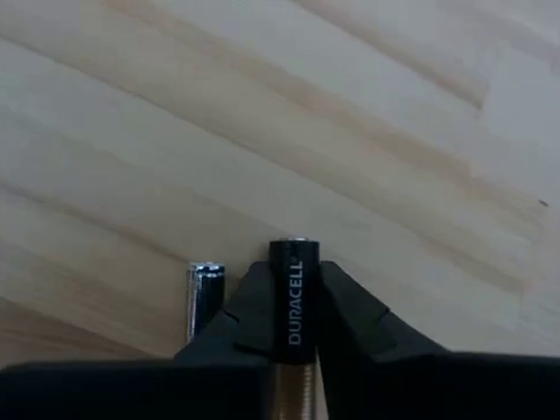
The Duracell battery near [292, 306] appears at a camera distance of 10 cm.
The estimated depth of the surface at [247, 125] from the camera is 11 cm.
The photo places the surface at [37, 55] at a depth of 10 cm.
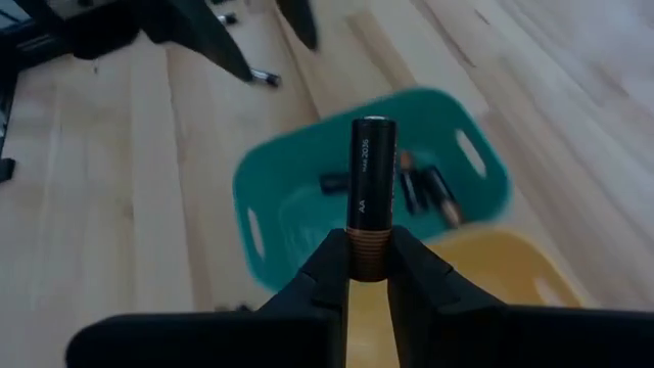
The yellow tray near [512, 271] appears at a camera distance of 18 cm.
The estimated depth of the teal tray near [306, 221] from the camera is 26 cm.
The photo places the surface at [158, 135] at a depth of 33 cm.
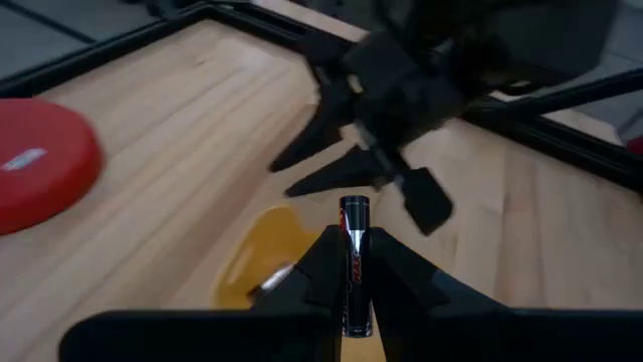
The yellow tray near [251, 266] appears at a camera distance of 25 cm.
The estimated depth of the surface at [180, 190] from the camera is 31 cm.
The photo places the surface at [80, 262] at a depth of 25 cm.
